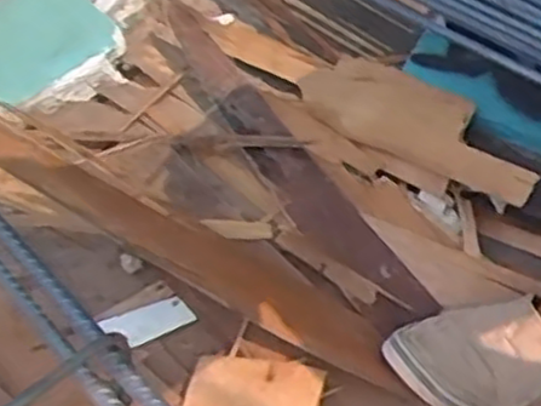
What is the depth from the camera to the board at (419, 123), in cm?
91.9
